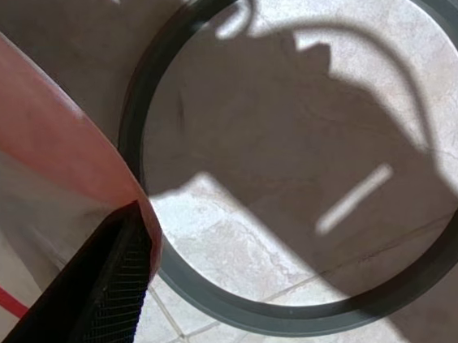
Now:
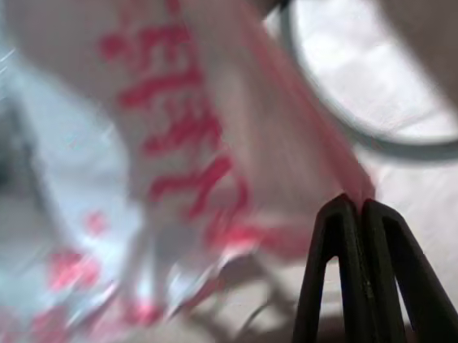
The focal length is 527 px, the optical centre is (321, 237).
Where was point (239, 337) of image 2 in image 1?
out of view
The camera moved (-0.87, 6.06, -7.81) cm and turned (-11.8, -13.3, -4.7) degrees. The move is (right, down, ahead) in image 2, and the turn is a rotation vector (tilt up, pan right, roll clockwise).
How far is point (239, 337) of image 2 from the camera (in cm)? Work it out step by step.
Same point in image 1: out of view, so can't triangulate
Depth by eye ≈ 64.3 cm
